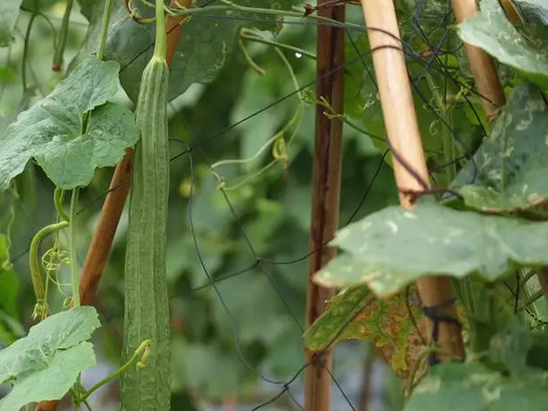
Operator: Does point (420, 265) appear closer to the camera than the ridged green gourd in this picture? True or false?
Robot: true
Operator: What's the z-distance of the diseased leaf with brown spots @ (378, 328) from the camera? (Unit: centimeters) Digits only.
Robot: 118.0
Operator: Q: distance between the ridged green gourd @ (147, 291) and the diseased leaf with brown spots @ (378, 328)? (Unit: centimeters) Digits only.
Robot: 20.4
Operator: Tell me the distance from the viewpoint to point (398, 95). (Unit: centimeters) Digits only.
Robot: 107.3
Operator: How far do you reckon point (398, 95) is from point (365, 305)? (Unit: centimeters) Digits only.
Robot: 18.6
